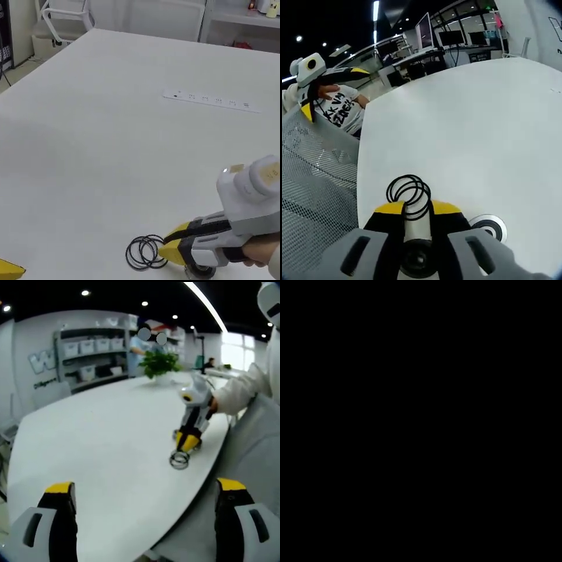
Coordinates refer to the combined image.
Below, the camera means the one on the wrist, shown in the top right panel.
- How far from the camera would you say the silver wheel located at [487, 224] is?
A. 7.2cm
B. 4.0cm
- A
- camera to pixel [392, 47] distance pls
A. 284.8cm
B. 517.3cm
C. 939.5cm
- A
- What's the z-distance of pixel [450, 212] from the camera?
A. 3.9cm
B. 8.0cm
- B
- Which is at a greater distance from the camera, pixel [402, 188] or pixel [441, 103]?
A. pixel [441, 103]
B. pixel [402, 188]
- A
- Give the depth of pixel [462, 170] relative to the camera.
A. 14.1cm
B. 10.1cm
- A
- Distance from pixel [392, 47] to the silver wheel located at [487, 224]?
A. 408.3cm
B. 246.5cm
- A
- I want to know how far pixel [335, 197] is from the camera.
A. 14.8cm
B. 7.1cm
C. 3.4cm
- A
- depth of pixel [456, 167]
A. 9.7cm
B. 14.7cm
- B
